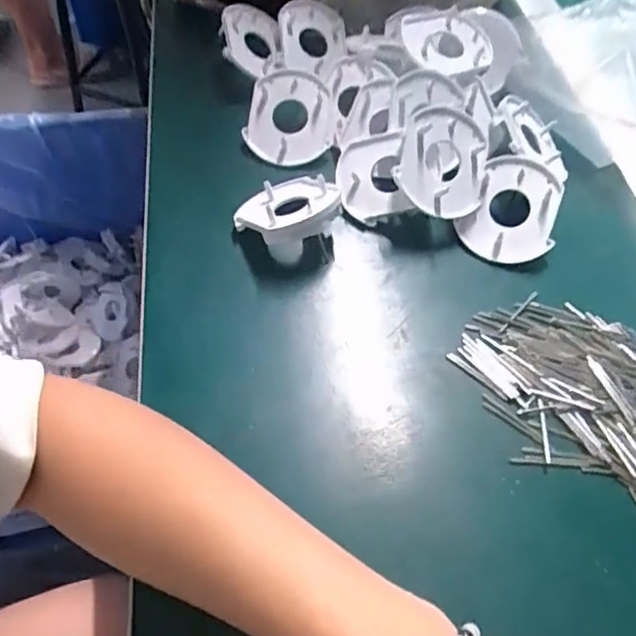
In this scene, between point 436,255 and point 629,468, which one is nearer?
point 629,468

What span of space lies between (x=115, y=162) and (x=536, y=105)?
1.658 ft

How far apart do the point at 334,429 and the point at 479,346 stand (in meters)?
0.102

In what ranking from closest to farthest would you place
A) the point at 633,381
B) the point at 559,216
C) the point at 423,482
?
the point at 423,482 → the point at 633,381 → the point at 559,216

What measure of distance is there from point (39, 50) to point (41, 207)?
95.0 centimetres

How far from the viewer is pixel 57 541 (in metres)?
0.676

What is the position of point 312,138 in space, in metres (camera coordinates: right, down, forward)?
(-0.004, -0.132, 0.425)

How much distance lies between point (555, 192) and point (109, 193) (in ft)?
1.867

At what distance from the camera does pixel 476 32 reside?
17.38 inches

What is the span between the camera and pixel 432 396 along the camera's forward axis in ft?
1.056

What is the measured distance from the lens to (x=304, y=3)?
1.571 feet

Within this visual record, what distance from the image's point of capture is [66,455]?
229 mm

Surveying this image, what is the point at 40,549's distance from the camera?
2.175 ft

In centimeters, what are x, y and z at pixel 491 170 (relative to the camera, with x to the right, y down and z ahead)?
(11.6, -9.8, 38.6)

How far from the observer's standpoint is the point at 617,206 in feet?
1.350

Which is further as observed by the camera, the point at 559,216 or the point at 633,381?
the point at 559,216

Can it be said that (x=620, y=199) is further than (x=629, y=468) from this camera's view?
Yes

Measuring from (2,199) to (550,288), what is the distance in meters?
0.641

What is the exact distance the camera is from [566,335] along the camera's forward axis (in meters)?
0.347

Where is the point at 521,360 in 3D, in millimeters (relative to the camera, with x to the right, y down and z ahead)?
(119, 25, 338)

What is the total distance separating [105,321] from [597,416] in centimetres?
58.9

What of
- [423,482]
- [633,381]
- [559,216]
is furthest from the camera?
[559,216]

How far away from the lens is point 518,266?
373 millimetres
